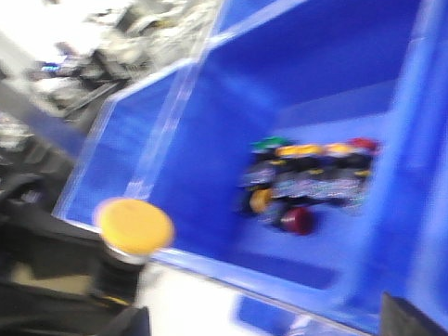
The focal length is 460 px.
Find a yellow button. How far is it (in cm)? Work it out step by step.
Position in the image: (134, 226)
Endpoints: (97, 226), (172, 226)
Size in pixels = 172 - 97 = 75 px
True size: about 3.8 cm
Depth = focal length * true size / size in pixels = 460 * 3.8 / 75 = 23.3 cm
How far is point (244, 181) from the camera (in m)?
0.701
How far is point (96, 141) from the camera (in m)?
1.033
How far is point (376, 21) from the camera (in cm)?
49.3
